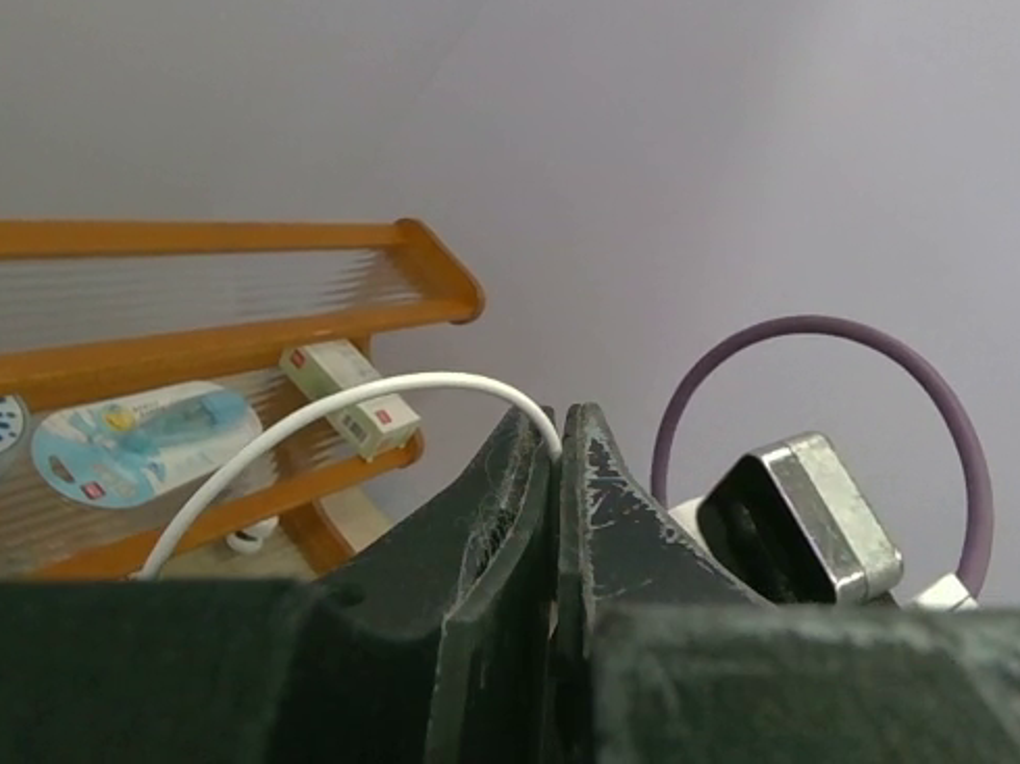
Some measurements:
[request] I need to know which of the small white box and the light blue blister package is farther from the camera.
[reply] The small white box.
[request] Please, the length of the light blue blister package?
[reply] Approx. 15.2cm.
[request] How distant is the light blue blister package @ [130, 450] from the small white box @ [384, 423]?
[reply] Approx. 19.4cm.
